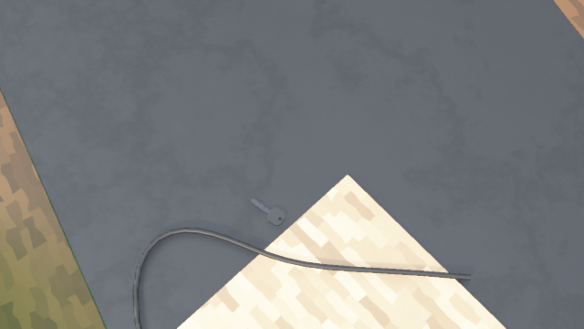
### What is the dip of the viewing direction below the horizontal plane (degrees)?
69°.

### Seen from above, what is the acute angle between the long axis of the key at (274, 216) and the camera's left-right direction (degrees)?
35°.

